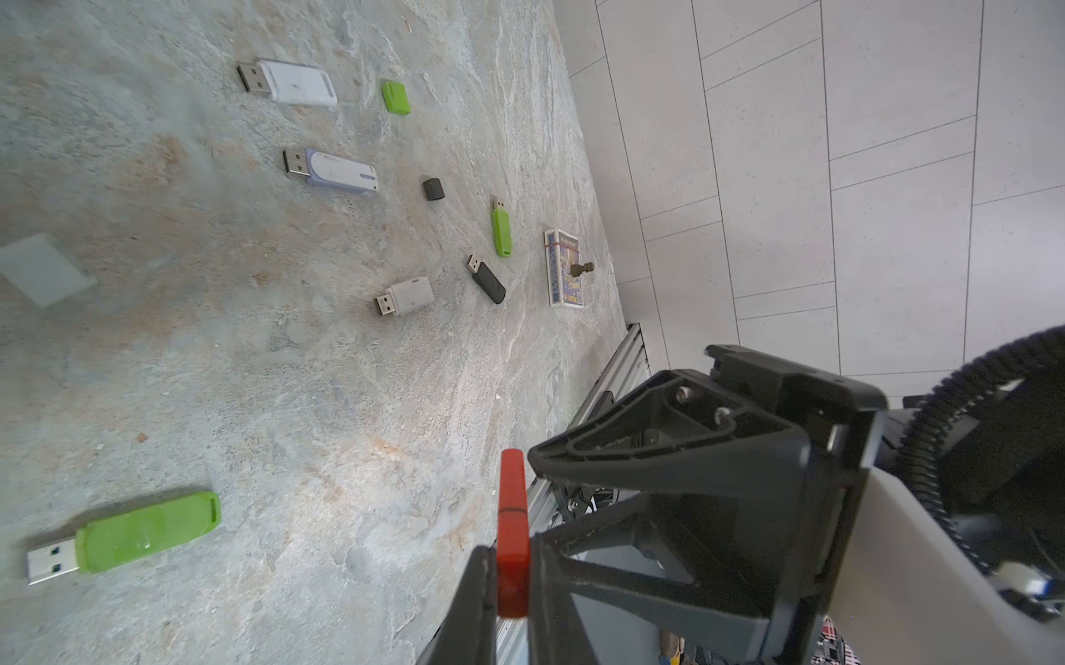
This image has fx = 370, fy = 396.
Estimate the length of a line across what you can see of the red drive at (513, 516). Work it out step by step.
Actual size ≈ 4.4 cm
Edge pixels: (513, 449), (513, 618)
Size in pixels = 618 - 449 = 169 px
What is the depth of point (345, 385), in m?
0.229
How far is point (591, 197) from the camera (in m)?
0.579
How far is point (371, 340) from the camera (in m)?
0.247
